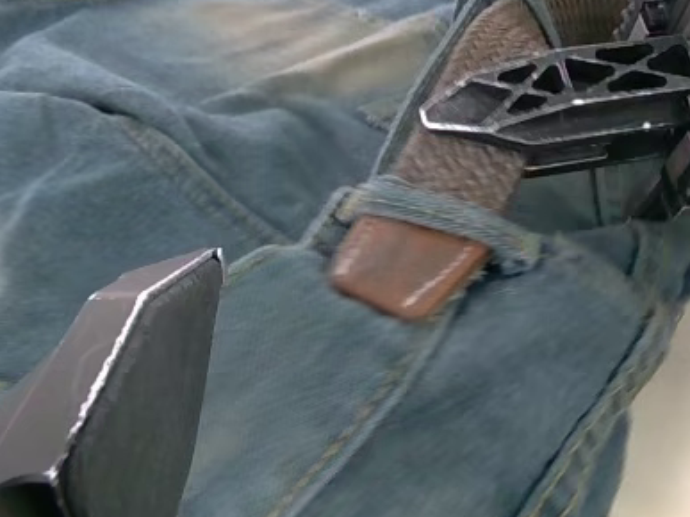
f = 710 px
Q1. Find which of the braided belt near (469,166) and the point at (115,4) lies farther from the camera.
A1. the point at (115,4)

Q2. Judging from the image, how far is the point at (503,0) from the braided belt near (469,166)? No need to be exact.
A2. around 3 inches

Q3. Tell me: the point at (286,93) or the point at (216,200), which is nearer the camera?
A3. the point at (216,200)

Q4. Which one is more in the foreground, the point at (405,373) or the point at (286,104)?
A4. the point at (405,373)

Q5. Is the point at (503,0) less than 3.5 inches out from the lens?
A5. no

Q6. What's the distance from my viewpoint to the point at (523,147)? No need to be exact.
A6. around 7 inches

